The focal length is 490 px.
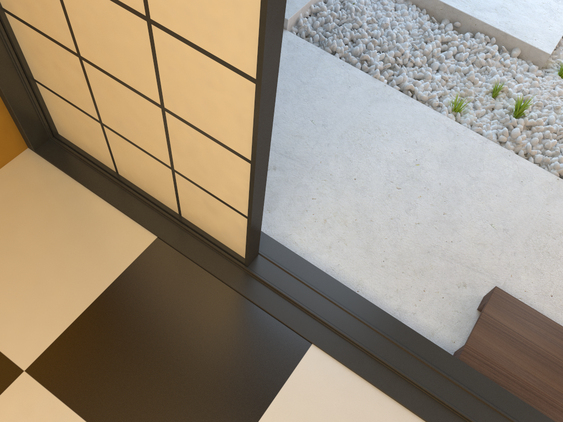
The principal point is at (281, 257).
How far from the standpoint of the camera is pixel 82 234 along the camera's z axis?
1.70 meters

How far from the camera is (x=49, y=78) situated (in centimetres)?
156

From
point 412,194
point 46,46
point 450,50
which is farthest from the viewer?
point 450,50

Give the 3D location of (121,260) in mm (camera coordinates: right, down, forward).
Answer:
(-550, 11, 1671)

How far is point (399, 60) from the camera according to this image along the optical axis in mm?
2501

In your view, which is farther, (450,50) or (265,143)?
(450,50)

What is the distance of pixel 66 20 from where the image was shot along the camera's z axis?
126 centimetres

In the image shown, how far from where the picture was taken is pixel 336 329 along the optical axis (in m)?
1.60

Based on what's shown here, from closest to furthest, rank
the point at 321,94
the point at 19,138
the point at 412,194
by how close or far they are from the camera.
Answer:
the point at 19,138 → the point at 412,194 → the point at 321,94

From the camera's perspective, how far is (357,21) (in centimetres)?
256

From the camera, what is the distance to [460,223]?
2.04 meters

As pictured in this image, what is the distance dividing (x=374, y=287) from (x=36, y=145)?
4.57 ft

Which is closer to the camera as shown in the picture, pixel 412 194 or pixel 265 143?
pixel 265 143

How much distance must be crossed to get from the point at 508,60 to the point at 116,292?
7.57 feet

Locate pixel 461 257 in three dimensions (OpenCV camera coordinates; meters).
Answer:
(0.73, 0.00, 1.96)

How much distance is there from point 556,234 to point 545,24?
1347 millimetres

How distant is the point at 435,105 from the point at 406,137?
29 cm

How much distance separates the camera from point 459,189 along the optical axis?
2129mm

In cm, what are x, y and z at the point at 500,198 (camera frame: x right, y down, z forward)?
(96, -26, 213)

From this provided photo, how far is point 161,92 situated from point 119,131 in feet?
1.23

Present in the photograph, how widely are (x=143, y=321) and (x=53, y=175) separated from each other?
27.3 inches

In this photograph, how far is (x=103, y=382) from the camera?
1.47 m

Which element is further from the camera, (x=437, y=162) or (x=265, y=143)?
(x=437, y=162)
